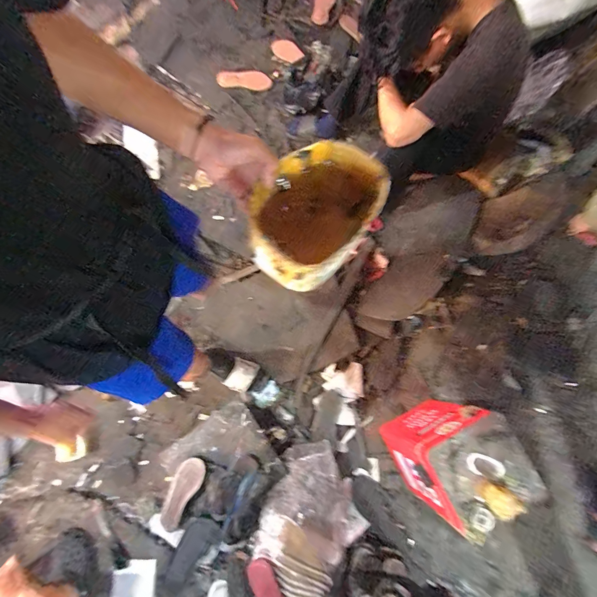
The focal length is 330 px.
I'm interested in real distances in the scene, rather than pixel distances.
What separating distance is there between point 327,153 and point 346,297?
84.8cm

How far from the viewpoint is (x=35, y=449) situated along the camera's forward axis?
107.3 centimetres

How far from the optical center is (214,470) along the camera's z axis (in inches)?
42.26

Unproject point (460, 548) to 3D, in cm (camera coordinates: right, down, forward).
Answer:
(51.1, 78.9, 103.1)

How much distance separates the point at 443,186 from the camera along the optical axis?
4.078 ft

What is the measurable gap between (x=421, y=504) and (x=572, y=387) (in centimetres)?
68.9

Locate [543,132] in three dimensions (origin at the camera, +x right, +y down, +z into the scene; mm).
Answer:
(928, -628, 1233)

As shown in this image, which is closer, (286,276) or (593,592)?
(286,276)

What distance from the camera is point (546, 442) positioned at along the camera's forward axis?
1144mm

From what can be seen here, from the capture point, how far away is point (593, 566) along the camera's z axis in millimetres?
1045

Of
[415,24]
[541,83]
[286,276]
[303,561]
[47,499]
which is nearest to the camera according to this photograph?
[286,276]

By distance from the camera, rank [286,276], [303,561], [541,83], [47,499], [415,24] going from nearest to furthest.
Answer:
[286,276] < [415,24] < [303,561] < [47,499] < [541,83]

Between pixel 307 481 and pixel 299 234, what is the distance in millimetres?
852

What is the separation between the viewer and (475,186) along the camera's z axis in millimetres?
1203

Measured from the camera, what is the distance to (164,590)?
39.22 inches

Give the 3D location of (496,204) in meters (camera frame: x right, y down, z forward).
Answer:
(0.729, -0.345, 1.199)

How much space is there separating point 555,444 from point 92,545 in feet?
5.148

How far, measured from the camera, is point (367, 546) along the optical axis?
985mm

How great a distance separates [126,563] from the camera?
40.00 inches

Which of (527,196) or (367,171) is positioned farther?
(527,196)

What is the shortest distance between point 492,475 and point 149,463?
1.019 m

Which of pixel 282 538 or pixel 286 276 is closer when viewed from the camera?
pixel 286 276

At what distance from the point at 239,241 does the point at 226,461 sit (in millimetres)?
797
